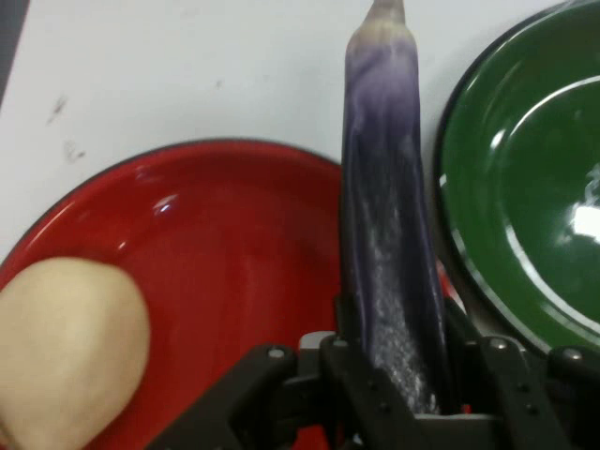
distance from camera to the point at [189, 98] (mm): 344
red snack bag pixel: Red snack bag not visible.
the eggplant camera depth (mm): 170
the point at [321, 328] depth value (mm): 286
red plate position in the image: [233, 253]
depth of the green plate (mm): 289
